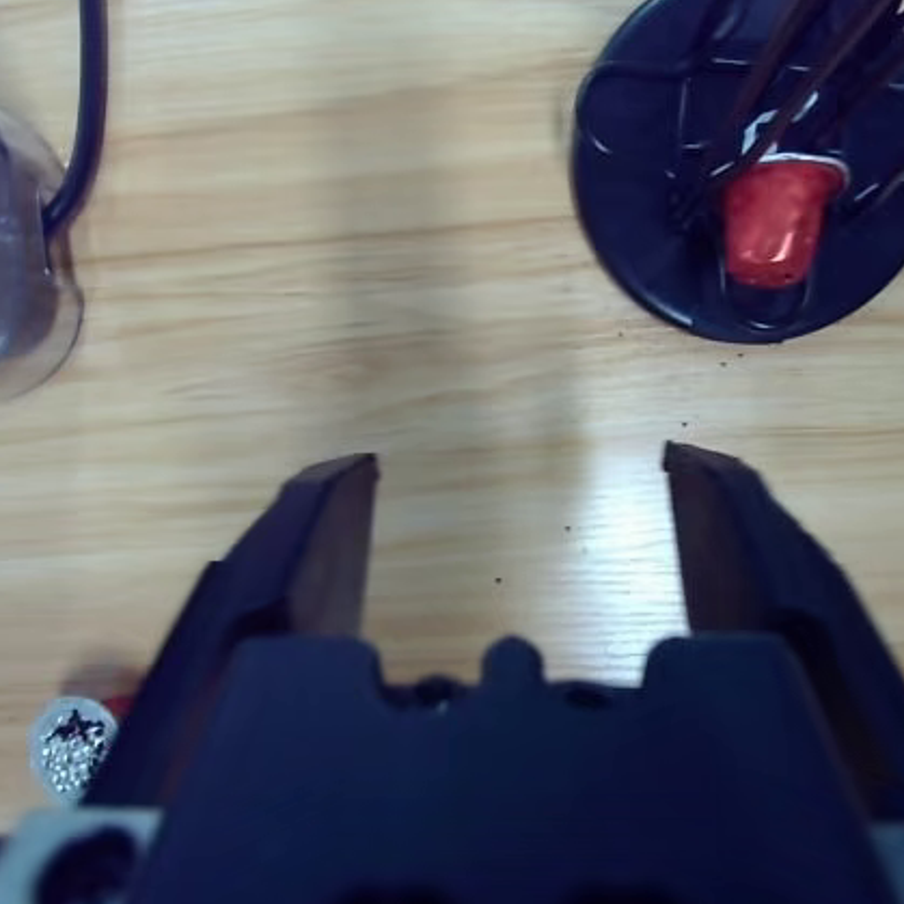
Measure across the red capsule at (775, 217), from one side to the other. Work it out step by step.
Physical size ~ 2.6 cm
Edge pixels: (724, 197), (820, 236)
Size in pixels = sqrt((820 - 724)**2 + (236 - 197)**2) = 104 px
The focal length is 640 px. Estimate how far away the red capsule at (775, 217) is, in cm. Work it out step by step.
Distance = focal length * physical size / size in pixels = 640 * 2.6 / 104 = 16.0 cm
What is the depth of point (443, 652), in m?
0.214
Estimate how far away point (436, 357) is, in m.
0.206
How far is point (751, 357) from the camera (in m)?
0.203
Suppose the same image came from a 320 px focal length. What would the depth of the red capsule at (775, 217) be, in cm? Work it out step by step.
Distance = focal length * physical size / size in pixels = 320 * 2.6 / 104 = 8.0 cm
